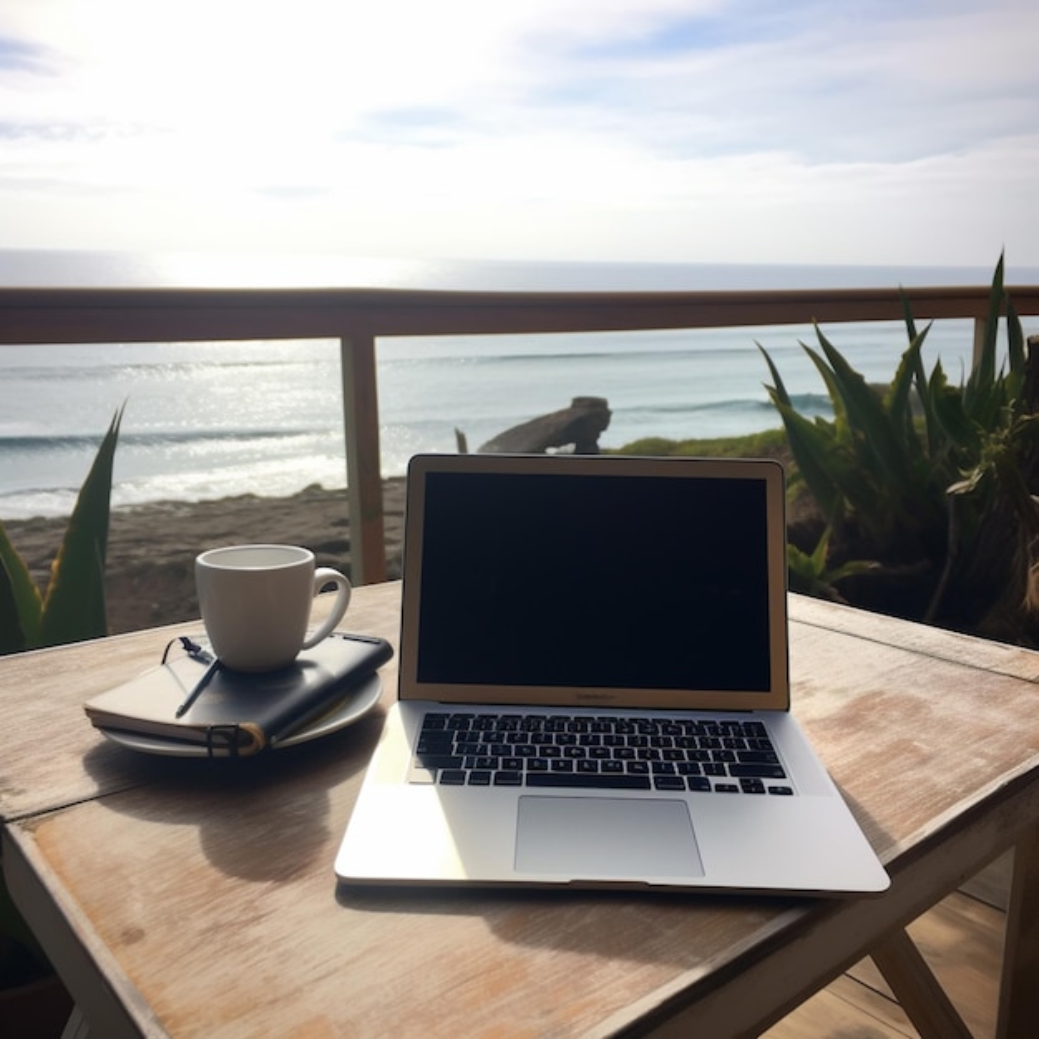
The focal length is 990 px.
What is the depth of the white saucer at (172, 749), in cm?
76.1
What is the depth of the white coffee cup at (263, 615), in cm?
81.4
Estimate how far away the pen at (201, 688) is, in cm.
79.8
